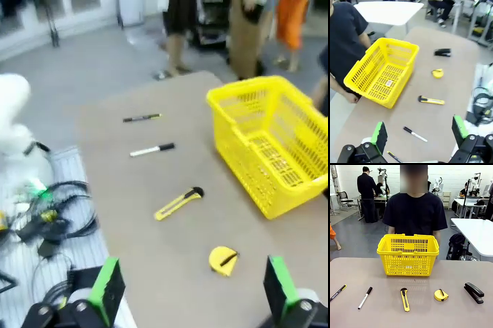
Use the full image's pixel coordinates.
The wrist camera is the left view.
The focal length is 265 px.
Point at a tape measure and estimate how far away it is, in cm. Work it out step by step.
Pixel: (223, 260)
Opposite edges: (210, 253), (234, 265)
Size in the image = √((234 − 210)² + (265 − 253)²) = 27 px
True size ≈ 6.0 cm
Distance = focal length × true size / size in the image = 265 × 6.0 / 27 = 58.9 cm
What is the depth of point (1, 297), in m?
0.616
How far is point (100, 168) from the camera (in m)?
0.739
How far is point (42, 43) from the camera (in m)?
3.289
